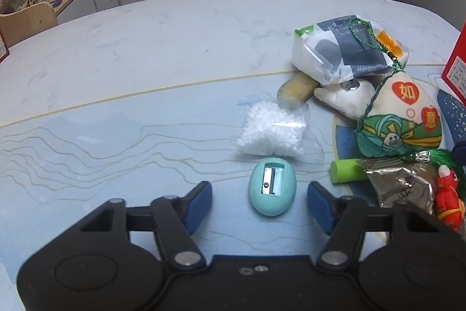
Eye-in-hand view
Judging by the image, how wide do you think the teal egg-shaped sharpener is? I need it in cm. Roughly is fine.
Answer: 3 cm
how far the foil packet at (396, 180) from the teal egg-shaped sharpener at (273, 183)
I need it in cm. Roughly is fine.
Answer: 8 cm
